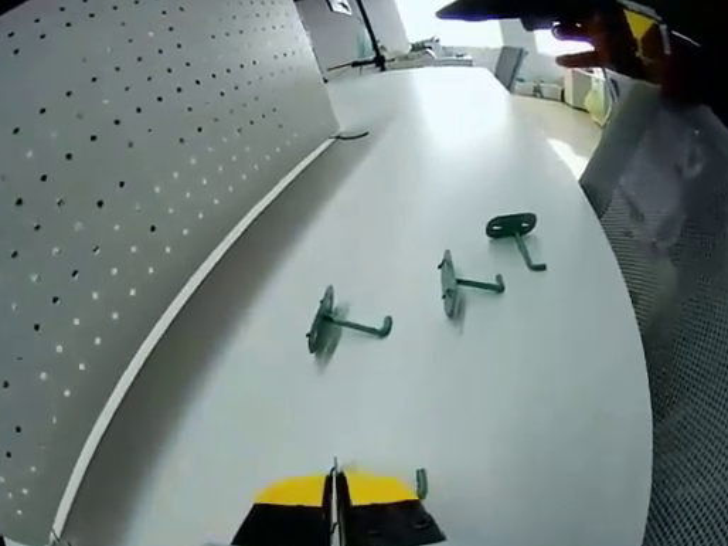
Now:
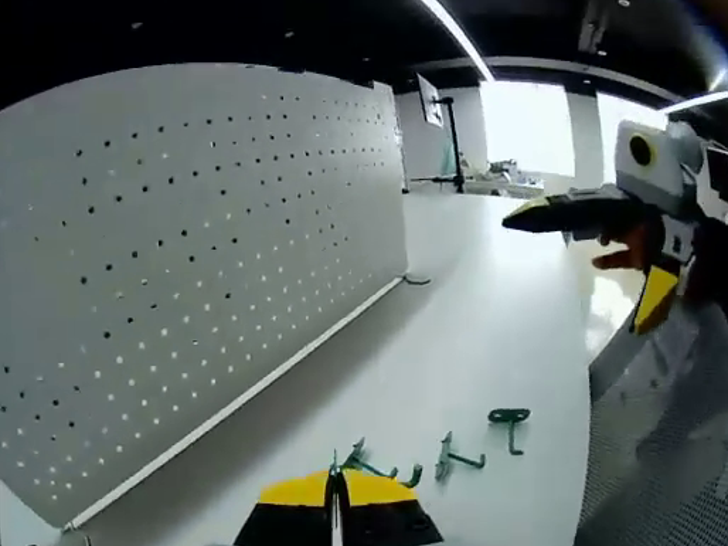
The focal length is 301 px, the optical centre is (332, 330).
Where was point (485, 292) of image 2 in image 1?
[433, 131]
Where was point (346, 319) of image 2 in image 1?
[281, 186]
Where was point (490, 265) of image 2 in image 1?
[432, 111]
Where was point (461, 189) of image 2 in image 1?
[383, 68]
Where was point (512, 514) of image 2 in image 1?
[562, 344]
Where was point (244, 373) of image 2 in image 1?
[173, 270]
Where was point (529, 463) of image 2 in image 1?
[555, 279]
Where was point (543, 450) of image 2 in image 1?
[565, 262]
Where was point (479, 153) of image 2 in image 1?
[397, 38]
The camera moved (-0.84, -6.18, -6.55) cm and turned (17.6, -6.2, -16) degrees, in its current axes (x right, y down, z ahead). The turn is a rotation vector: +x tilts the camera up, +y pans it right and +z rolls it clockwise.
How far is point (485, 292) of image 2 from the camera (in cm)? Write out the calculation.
Match in image 1: (433, 131)
Lens distortion: too large to triangulate
Depth by eye ≈ 49.4 cm
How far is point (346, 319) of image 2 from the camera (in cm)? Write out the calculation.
Match in image 1: (281, 186)
Lens distortion: too large to triangulate
Depth by eye ≈ 47.1 cm
